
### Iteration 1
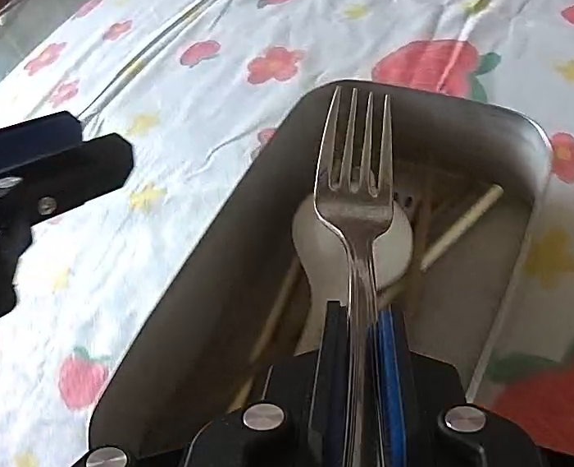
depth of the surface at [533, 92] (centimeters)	27
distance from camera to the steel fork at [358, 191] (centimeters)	15

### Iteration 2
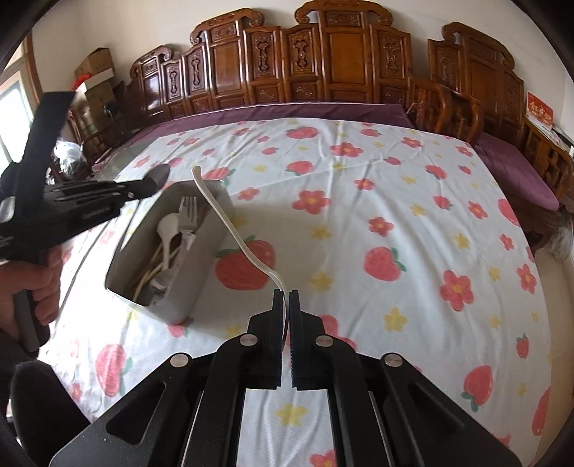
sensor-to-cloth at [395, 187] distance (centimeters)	33
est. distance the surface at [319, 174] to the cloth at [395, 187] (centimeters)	13
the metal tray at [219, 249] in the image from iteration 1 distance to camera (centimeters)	22
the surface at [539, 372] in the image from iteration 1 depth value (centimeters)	19
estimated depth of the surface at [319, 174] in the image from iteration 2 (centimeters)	37
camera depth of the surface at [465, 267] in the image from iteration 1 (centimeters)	22
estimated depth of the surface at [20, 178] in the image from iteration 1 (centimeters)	13
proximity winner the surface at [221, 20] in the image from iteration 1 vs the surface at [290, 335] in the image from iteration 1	surface at [290, 335] in the image from iteration 1
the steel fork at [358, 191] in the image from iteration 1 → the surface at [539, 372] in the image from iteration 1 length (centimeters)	12
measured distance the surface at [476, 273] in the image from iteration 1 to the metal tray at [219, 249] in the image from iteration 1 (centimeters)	12
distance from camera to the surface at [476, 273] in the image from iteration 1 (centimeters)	22
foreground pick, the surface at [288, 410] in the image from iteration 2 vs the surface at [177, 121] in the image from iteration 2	surface at [288, 410] in the image from iteration 2
